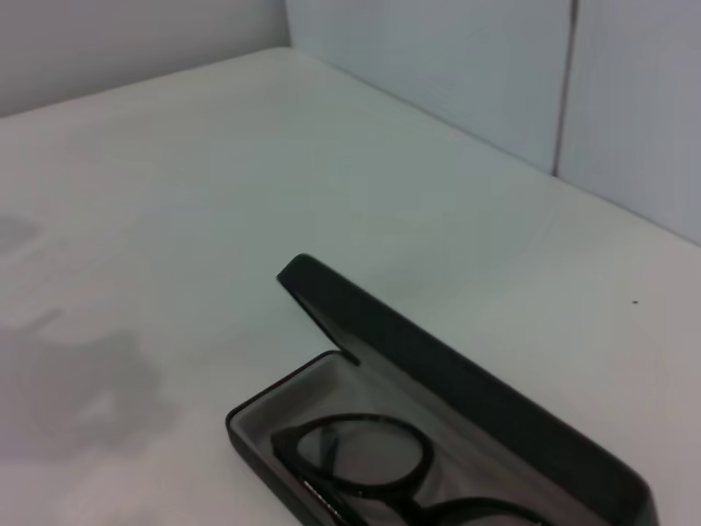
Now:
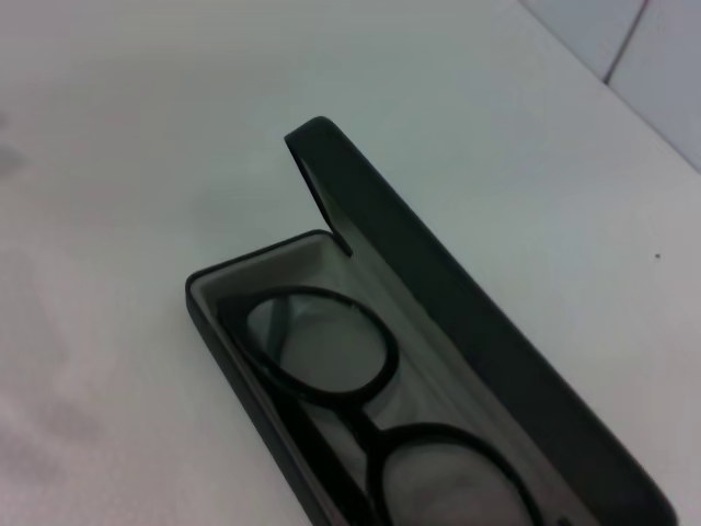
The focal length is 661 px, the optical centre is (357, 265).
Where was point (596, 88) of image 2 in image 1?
[549, 182]
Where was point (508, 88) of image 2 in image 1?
[473, 202]
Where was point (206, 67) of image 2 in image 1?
[219, 251]
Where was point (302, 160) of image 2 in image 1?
[293, 290]
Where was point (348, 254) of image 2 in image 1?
[357, 364]
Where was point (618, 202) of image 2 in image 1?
[590, 267]
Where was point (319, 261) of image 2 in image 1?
[334, 376]
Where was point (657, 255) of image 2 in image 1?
[634, 302]
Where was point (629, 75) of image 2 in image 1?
[570, 164]
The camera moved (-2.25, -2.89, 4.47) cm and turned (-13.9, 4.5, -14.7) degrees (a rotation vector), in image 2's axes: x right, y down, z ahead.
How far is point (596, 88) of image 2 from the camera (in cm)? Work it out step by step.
Same point in image 1: (549, 182)
Lens distortion: small
Without the rotation = (549, 182) rotated by (13.9, -4.5, 14.7) degrees = (539, 64)
Disparity in x = 539 - 596 = -57 px
Pixels from centre = 539 - 357 = 182 px
Depth = (focal length * move right - pixels from centre * move ahead) / disparity = (661 * (-2.25) - 182 * 4.47) / (-57) = (-1487.25 - 813.54) / (-57) = -2300.79 / (-57) = 40.4 cm
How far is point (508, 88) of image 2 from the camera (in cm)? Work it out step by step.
Same point in image 1: (473, 202)
Lens distortion: small
Without the rotation = (473, 202) rotated by (13.9, -4.5, 14.7) degrees = (458, 63)
Disparity in x = 458 - 508 = -50 px
Pixels from centre = 458 - 357 = 101 px
Depth = (focal length * move right - pixels from centre * move ahead) / disparity = (661 * (-2.25) - 101 * 4.47) / (-50) = (-1487.25 - 451.47) / (-50) = -1938.72 / (-50) = 38.8 cm
